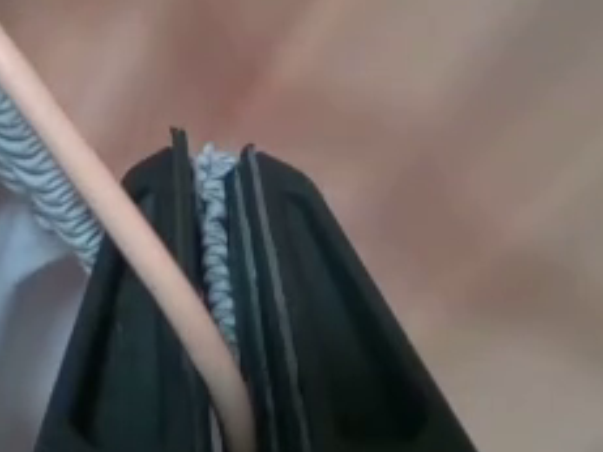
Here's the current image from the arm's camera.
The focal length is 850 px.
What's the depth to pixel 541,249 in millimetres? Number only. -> 577
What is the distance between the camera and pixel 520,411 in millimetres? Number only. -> 646
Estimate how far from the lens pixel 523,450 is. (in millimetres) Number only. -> 659
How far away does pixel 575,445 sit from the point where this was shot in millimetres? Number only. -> 644
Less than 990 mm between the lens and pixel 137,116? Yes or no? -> yes
